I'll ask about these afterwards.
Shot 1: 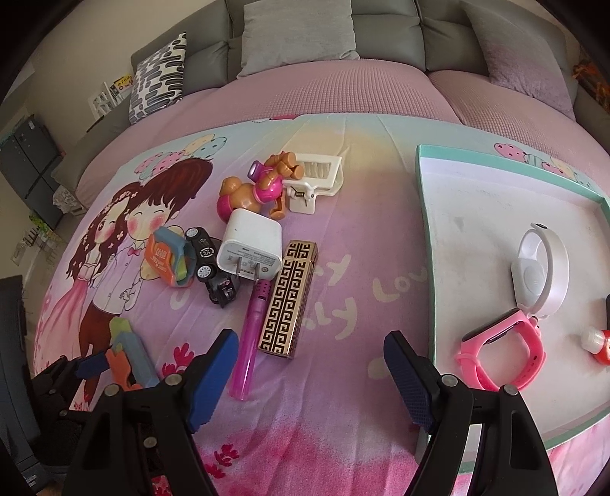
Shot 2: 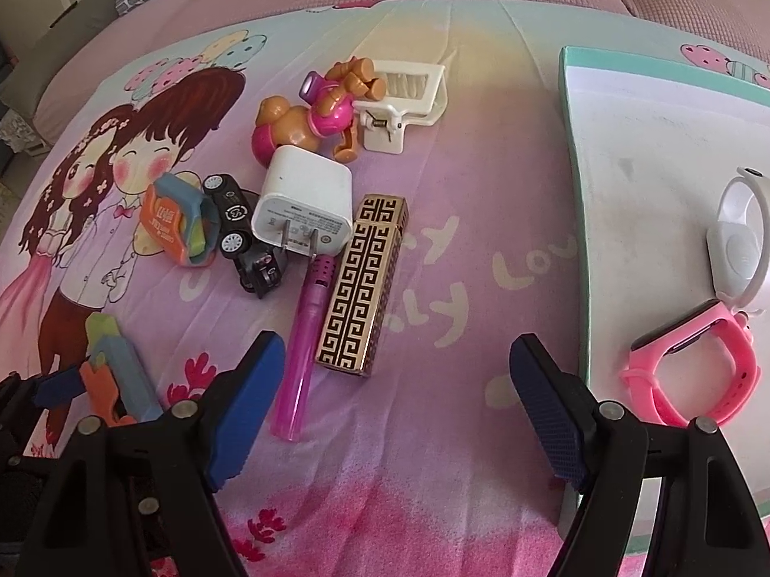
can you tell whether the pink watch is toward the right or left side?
Right
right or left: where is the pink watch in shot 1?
Right
